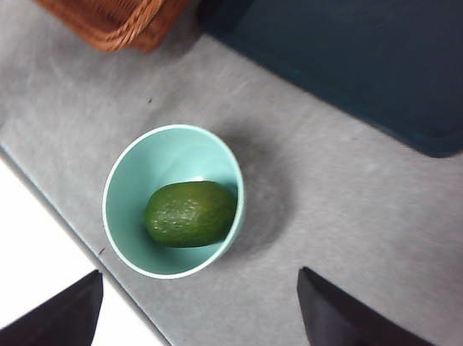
Query: Is the gripper more to the left than the teal bowl seen at 171,153 is? Return JSON.
Result: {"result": false}
Query: Quick one: lateral offset from the jaws to the dark tray seen at 377,52? (Unit: inches) Return JSON. Positive means left.
Result: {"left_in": -5.5}
Query: Please tell me if, in the camera image, the end effector must shift up or down to be aimed at the dark tray seen at 377,52. Return JSON.
Result: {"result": "up"}
